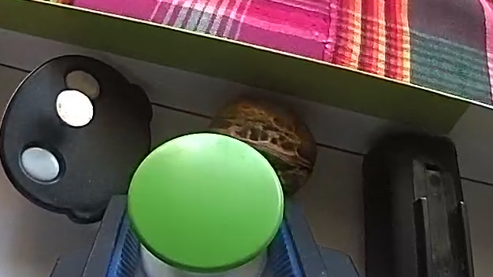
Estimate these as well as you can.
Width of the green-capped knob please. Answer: ~3.2 centimeters
